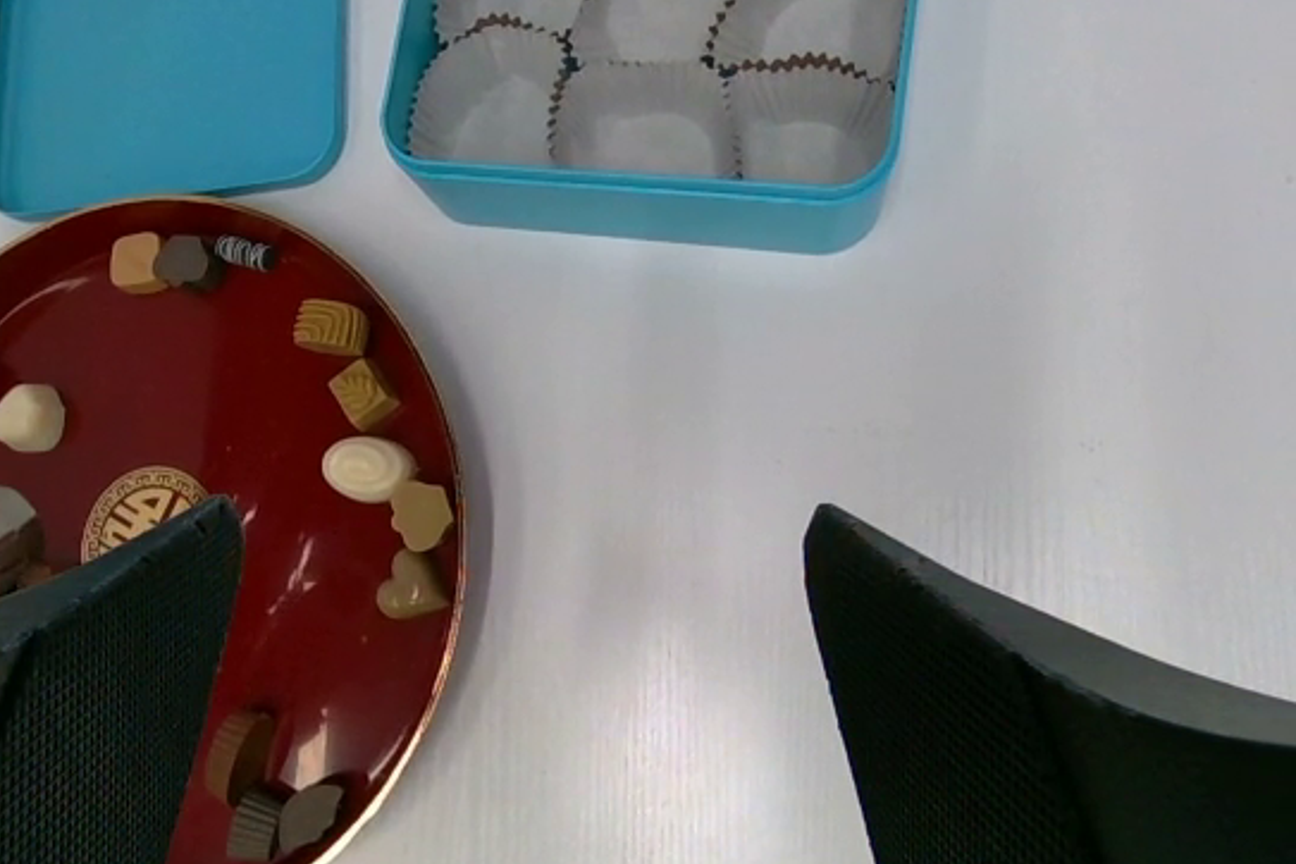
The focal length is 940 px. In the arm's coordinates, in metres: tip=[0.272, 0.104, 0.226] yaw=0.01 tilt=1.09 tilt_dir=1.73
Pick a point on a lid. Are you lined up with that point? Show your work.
Lid: pixel (168, 48)
Going straight down, the gripper lands at: (676, 566)
Gap right in the image ≈ -0.237 m
Gap up in the image ≈ 0.243 m
Image right, in the arm's axes = (cos(yaw), sin(yaw)) = (cos(0.01), sin(0.01)) = (1.000, 0.010)
Image up, in the arm's axes = (-sin(yaw), cos(yaw)) = (-0.010, 1.000)
Move = gap right * image right + gap up * image up = -0.237 * (1.000, 0.010) + 0.243 * (-0.010, 1.000) = (-0.239, 0.241) m
New position = tip + move = (0.272, 0.104) + (-0.239, 0.241) = (0.033, 0.345) m
Length of the move = sqrt((-0.239)^2 + 0.241^2) = 0.339 m
Lined up (within 0.02 m)? 0.339 >= 0.02, so no
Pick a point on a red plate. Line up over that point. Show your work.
Red plate: pixel (175, 378)
Going straight down, the gripper lands at: (676, 566)
Gap right in the image ≈ -0.218 m
Gap up in the image ≈ 0.081 m
Image right, in the arm's axes = (cos(yaw), sin(yaw)) = (cos(0.01), sin(0.01)) = (1.000, 0.010)
Image up, in the arm's axes = (-sin(yaw), cos(yaw)) = (-0.010, 1.000)
Move = gap right * image right + gap up * image up = -0.218 * (1.000, 0.010) + 0.081 * (-0.010, 1.000) = (-0.219, 0.079) m
New position = tip + move = (0.272, 0.104) + (-0.219, 0.079) = (0.053, 0.183) m
Length of the move = sqrt((-0.219)^2 + 0.079^2) = 0.233 m
Already lined up (within 0.02 m)? 0.233 >= 0.02, so no
